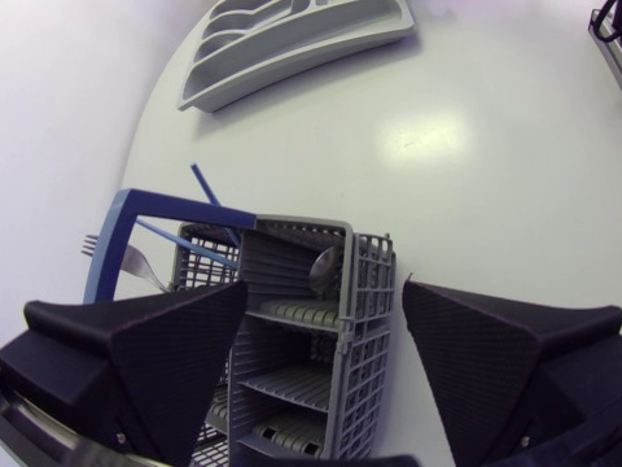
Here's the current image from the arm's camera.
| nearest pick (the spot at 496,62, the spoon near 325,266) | the spoon near 325,266 |
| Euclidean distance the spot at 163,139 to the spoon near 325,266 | 49.5 cm |
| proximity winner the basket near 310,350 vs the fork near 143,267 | the fork |
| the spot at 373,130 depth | 28.8 cm |
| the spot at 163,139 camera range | 50.1 cm |
